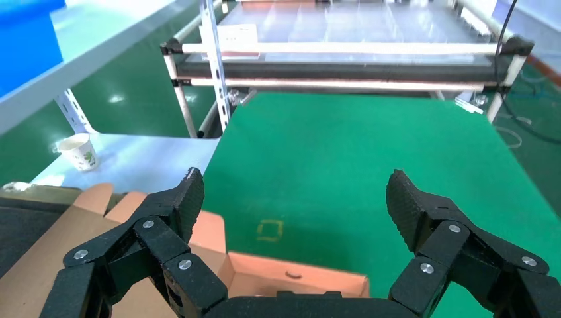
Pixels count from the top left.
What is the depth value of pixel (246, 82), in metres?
approx. 1.084 metres
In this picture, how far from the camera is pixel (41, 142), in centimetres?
approx. 192.1 centimetres
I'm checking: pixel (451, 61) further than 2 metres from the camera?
nope
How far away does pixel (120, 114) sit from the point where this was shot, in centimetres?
approx. 234.3 centimetres
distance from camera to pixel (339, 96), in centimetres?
approx. 76.5 centimetres
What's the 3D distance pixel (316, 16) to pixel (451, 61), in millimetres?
approx. 639 millimetres
